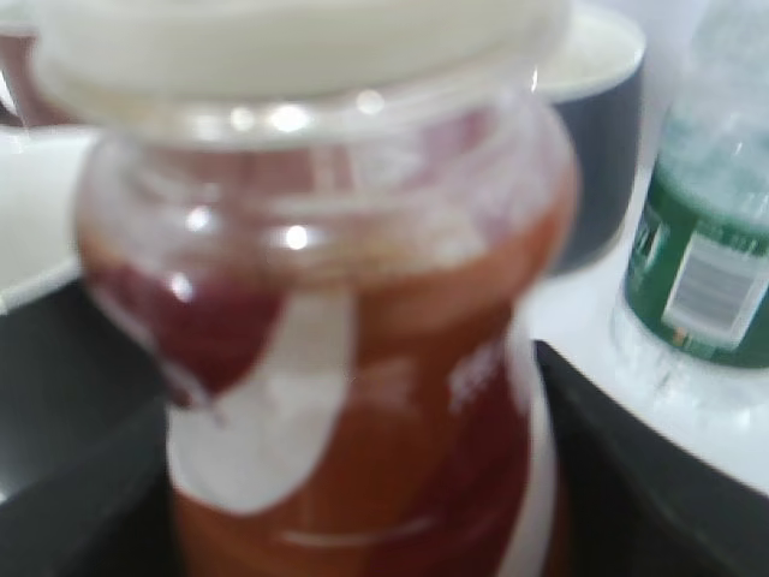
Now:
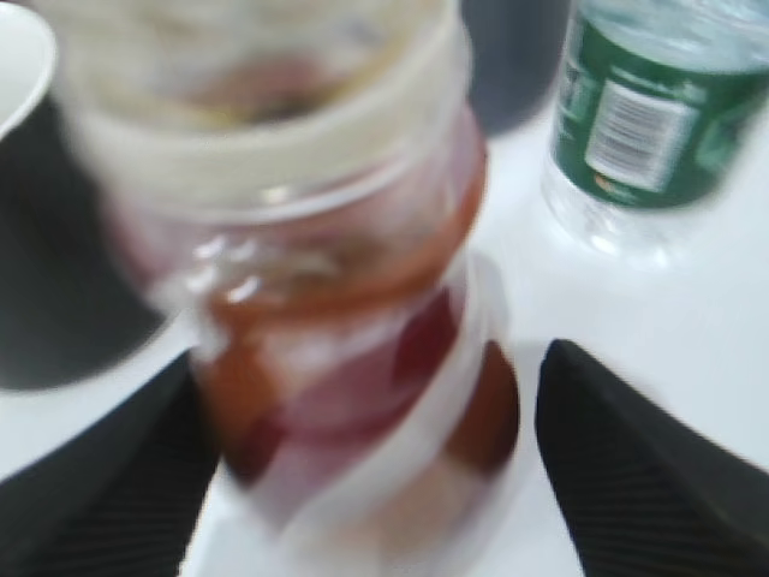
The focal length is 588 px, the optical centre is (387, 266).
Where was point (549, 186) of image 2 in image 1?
[620, 330]
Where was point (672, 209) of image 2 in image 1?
[756, 369]
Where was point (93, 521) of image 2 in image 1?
on the gripper
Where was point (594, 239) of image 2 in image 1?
[670, 392]
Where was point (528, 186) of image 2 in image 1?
[595, 327]
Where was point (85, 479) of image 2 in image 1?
on the gripper
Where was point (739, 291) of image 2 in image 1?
out of view
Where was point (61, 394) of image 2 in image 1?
hidden
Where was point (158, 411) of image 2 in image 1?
on the gripper
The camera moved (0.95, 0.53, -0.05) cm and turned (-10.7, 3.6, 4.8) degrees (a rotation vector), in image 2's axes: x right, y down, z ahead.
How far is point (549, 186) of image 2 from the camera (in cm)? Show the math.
In image 1: (620, 330)
Lens distortion: small
Corrected for the turn = (620, 330) rotated by (10.7, -3.6, -4.8) degrees = (578, 202)
Shift in x = 578 - 549 = 29 px
Pixels from centre = 578 - 387 = 191 px
Depth = (focal length × move right - pixels from centre × move ahead) / shift = (588 × 0.95 - 191 × (-0.05)) / 29 = (558.6 - (-9.55)) / 29 = 568.15 / 29 = 19.6 cm
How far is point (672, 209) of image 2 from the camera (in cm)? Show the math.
In image 1: (756, 369)
Lens distortion: small
Corrected for the turn = (756, 369) rotated by (10.7, -3.6, -4.8) degrees = (705, 228)
Shift in x = 705 - 672 = 33 px
Pixels from centre = 705 - 387 = 318 px
Depth = (focal length × move right - pixels from centre × move ahead) / shift = (588 × 0.95 - 318 × (-0.05)) / 33 = (558.6 - (-15.9)) / 33 = 574.5 / 33 = 17.4 cm
